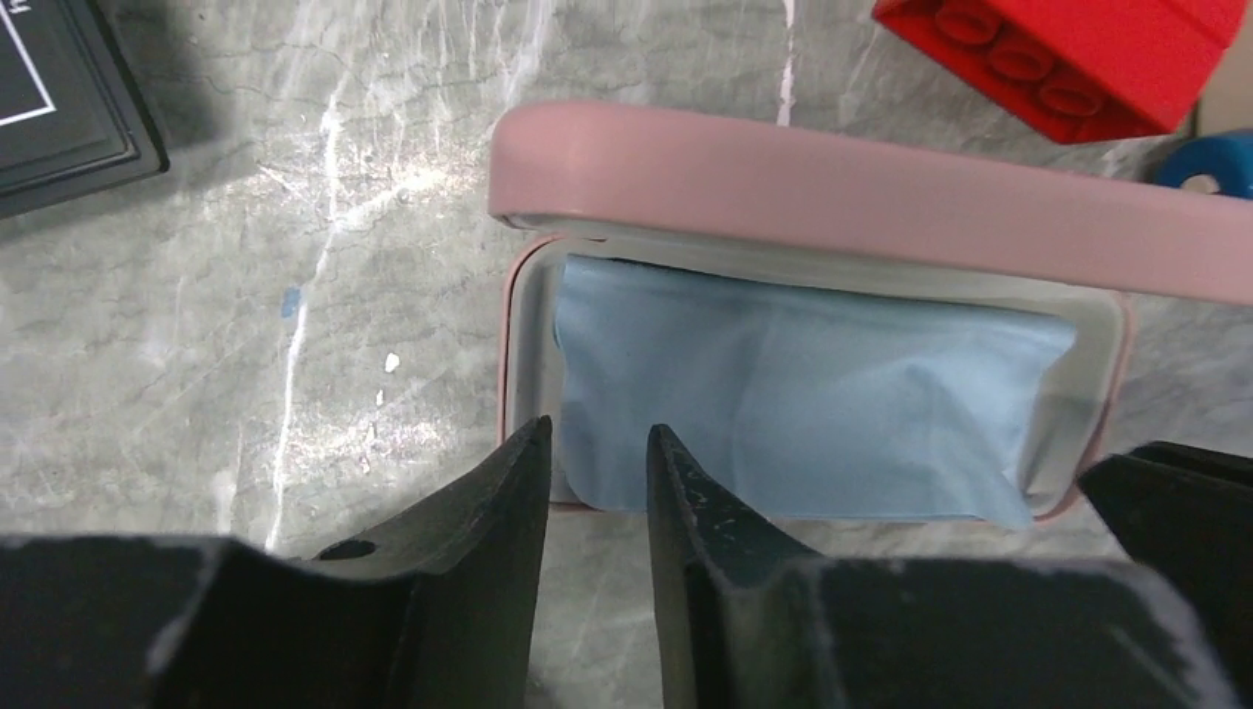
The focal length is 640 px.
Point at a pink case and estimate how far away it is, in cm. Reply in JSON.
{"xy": [720, 195], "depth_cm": 7.6}
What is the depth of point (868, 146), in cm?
7.8
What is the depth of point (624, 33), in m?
0.149
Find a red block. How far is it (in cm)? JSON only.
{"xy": [1094, 67], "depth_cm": 13.0}
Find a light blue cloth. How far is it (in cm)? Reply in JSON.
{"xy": [845, 399], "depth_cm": 16.9}
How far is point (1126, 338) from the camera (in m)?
0.169
